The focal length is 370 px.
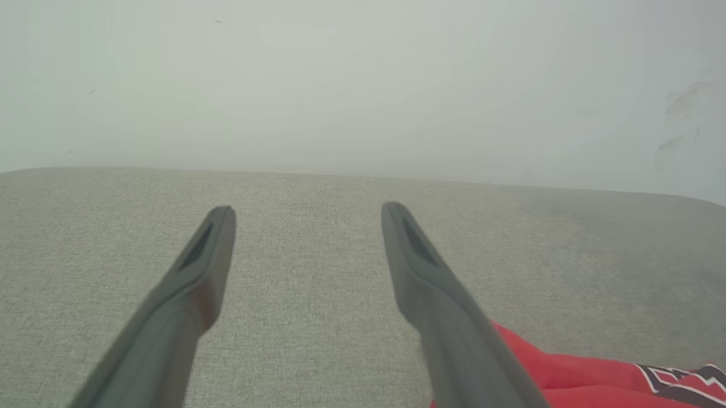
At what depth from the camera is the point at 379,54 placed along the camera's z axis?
590 millimetres

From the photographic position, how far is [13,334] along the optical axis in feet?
0.754

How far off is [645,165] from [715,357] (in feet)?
1.962

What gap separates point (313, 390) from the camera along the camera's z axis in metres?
0.237

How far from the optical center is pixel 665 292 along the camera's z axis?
36.7cm

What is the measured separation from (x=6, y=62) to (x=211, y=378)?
63.9 cm

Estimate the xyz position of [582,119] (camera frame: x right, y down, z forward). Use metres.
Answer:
(0.402, -0.157, 0.710)

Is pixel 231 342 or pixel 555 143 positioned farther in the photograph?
pixel 555 143

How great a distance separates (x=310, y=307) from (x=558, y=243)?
276mm

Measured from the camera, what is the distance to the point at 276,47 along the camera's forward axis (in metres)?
0.558

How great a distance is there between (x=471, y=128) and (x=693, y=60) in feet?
1.352

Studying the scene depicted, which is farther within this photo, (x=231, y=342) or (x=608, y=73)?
(x=608, y=73)

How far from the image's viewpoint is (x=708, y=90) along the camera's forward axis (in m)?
0.716

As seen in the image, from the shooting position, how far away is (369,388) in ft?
0.802

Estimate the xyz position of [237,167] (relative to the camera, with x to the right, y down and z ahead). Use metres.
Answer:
(-0.231, -0.068, 0.656)

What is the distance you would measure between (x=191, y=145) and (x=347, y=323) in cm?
48.6

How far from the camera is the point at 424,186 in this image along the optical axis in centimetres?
49.7

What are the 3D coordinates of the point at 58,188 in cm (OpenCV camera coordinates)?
(-35.7, -1.8, 39.5)

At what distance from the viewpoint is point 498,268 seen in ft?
1.185

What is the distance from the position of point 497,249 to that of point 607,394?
0.175 m

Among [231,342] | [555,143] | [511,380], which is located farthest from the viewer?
[555,143]

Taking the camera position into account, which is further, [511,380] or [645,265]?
[645,265]

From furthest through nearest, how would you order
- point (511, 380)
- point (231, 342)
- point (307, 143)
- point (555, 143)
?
point (555, 143) → point (307, 143) → point (231, 342) → point (511, 380)
